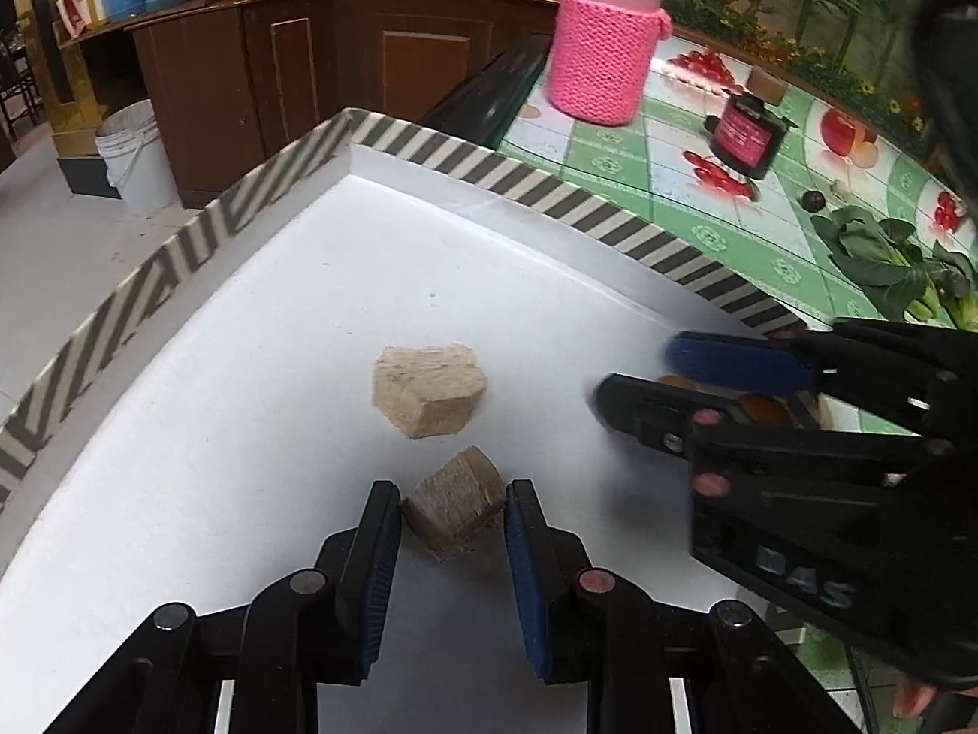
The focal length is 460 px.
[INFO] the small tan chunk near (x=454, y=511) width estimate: 2.7 cm
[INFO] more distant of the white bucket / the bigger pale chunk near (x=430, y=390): The white bucket
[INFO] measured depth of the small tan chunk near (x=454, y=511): 10.9 cm
